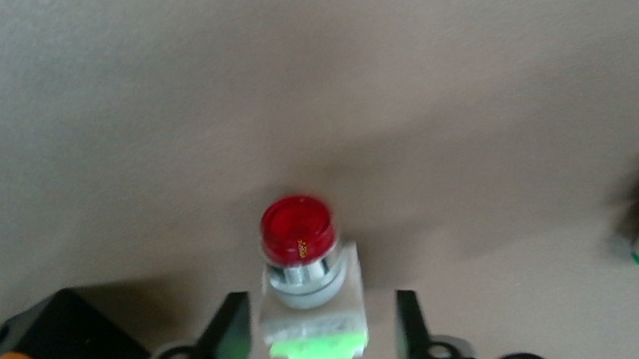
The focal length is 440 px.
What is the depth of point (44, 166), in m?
0.159
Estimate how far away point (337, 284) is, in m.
0.163
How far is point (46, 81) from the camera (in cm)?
14.7
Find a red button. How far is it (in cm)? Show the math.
Pixel: (297, 232)
Edge pixels: (262, 235), (332, 224)
Size in pixels = sqrt((332 - 262)^2 + (235 - 224)^2) = 71 px
Physical size: about 2.4 cm
Distance from the camera = focal length * physical size / size in pixels = 440 * 2.4 / 71 = 14.9 cm
